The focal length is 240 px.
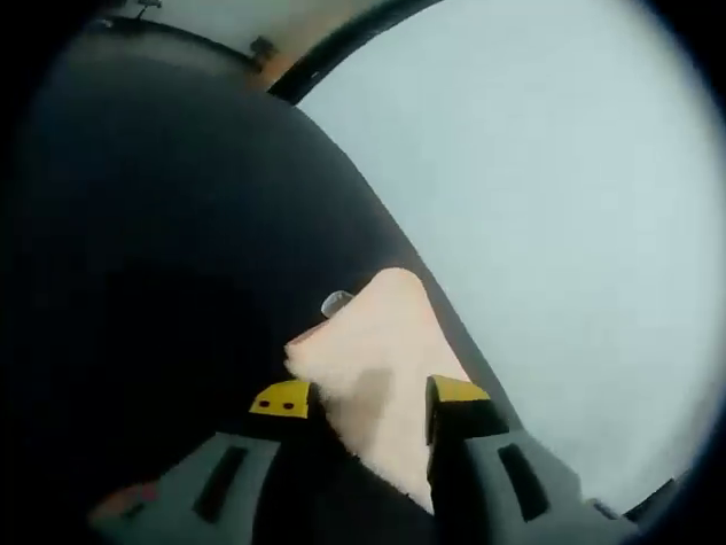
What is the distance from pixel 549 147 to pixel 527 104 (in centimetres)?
10.0

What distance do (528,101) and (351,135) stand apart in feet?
1.296

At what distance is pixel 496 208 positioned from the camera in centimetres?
41.6

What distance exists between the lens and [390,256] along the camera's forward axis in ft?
1.047

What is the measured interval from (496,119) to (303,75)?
42.9 centimetres

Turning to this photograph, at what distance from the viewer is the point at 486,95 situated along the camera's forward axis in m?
0.344

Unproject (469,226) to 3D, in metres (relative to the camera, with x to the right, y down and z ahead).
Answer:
(0.212, -0.092, 0.445)

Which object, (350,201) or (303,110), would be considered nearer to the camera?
(350,201)

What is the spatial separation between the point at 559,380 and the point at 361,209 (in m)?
0.683

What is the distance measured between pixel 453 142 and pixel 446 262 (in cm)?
24.6

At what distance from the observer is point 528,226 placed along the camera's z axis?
15.85 inches

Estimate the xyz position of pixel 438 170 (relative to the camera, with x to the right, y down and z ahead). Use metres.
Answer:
(0.148, -0.201, 0.430)

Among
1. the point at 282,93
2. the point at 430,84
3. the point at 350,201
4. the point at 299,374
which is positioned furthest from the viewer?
the point at 282,93

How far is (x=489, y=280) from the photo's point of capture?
0.462m

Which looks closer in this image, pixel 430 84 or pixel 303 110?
pixel 430 84

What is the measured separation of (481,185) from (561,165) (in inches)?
7.81

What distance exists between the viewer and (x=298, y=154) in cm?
26.6

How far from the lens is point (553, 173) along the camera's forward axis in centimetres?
34.9

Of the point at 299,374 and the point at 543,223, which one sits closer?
the point at 299,374

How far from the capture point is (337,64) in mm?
402

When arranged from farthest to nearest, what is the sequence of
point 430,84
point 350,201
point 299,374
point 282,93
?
point 282,93 > point 430,84 > point 350,201 > point 299,374

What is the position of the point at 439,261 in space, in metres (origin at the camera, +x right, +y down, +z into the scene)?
(0.159, -0.024, 0.485)

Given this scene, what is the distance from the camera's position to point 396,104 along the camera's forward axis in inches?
16.09
